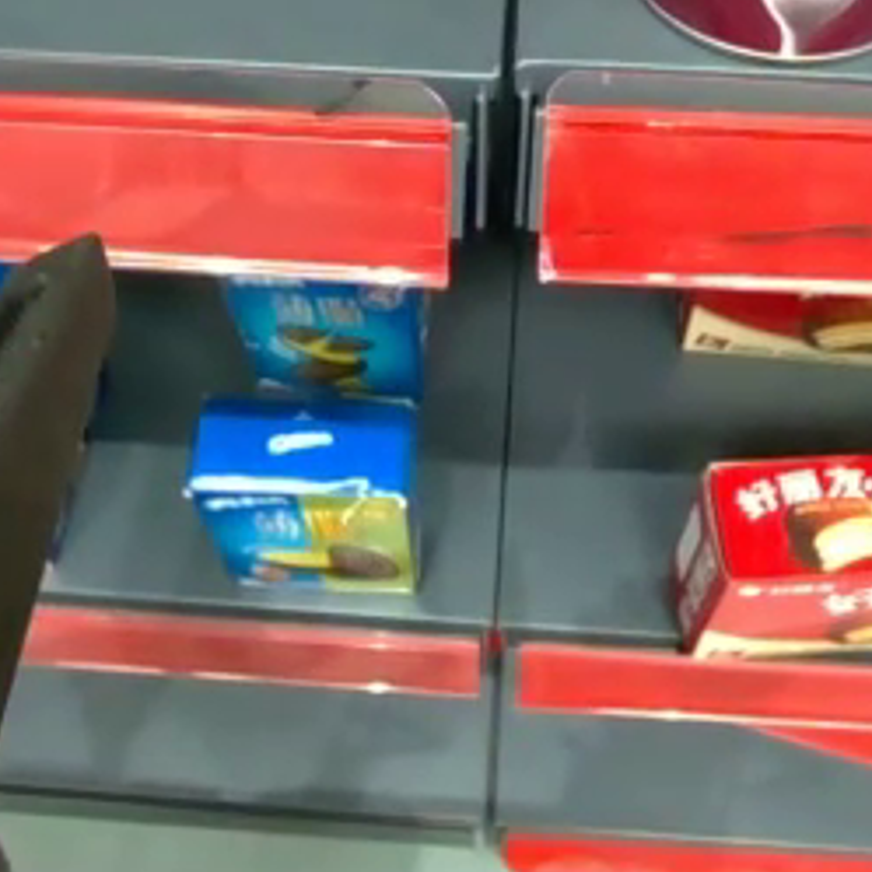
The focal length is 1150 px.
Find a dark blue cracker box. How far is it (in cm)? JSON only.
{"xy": [295, 488], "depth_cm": 47.2}
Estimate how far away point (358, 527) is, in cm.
49.8
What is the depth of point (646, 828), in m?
0.813
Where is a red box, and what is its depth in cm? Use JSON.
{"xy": [849, 548], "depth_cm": 47.6}
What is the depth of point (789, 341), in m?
0.610
